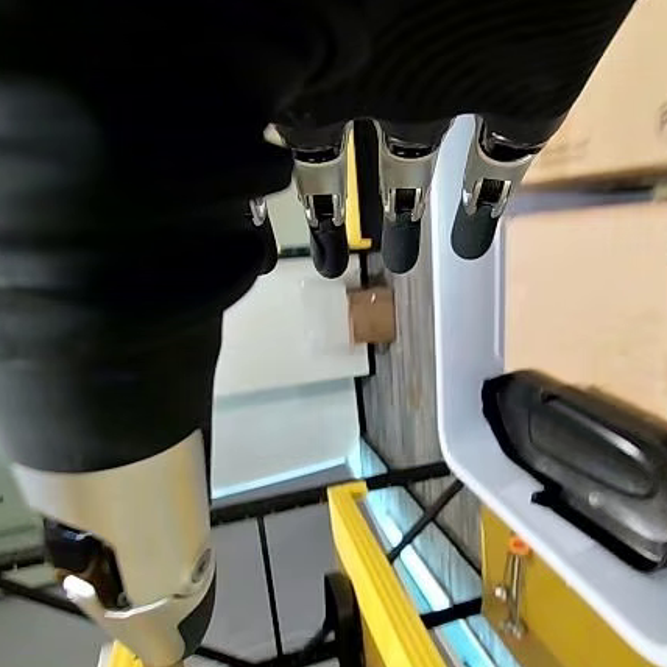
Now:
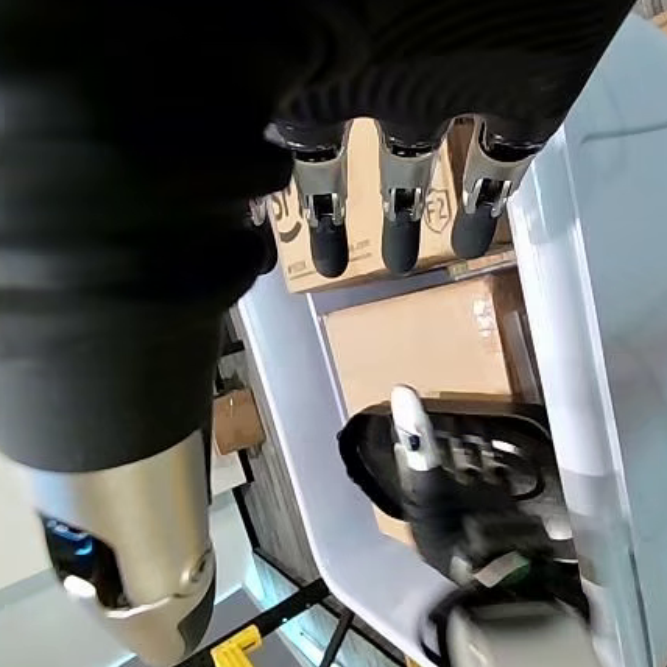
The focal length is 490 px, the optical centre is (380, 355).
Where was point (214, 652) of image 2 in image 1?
[329, 490]
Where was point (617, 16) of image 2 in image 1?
on the gripper
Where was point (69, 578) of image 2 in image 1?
on the gripper
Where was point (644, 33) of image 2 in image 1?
out of view
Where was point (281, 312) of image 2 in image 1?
hidden
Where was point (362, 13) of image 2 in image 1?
on the gripper
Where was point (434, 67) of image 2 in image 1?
on the gripper
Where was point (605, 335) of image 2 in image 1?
out of view
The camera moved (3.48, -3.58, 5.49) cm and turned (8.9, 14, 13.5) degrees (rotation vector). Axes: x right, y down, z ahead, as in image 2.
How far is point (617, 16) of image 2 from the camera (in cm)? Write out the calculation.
In image 1: it moves with the camera, so can't triangulate
Depth by eye ≈ 6.9 cm
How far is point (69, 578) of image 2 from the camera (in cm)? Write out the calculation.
In image 1: it moves with the camera, so can't triangulate
Depth by eye ≈ 7.2 cm
